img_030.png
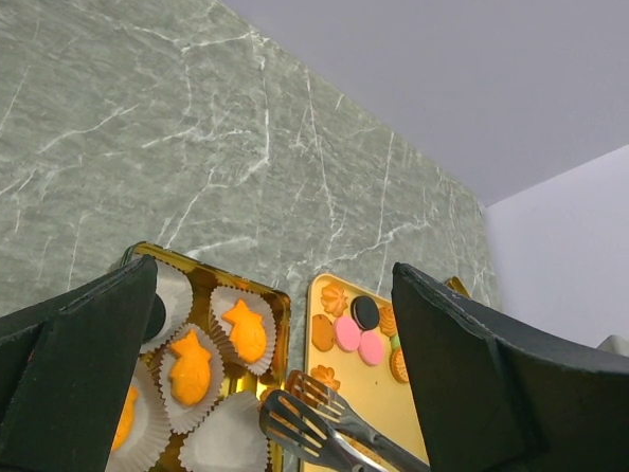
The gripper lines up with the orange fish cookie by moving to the left.
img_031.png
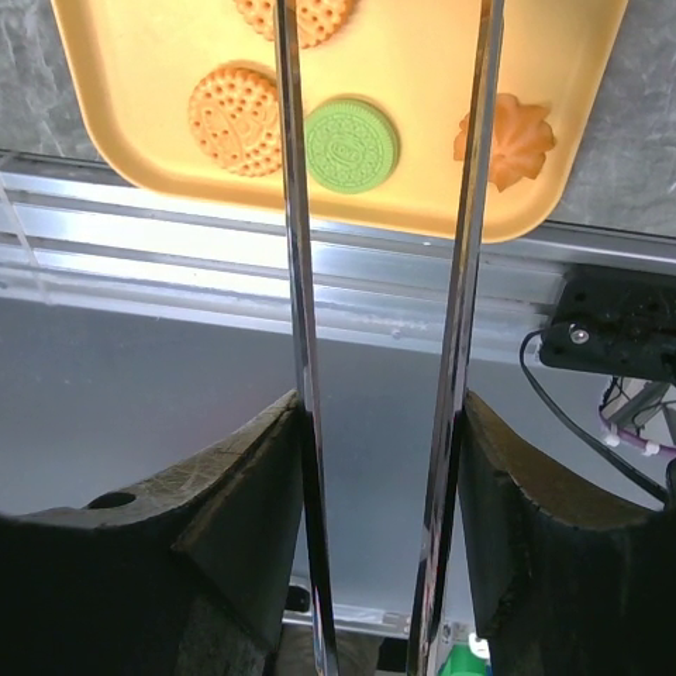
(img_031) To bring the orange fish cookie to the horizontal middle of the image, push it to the right.
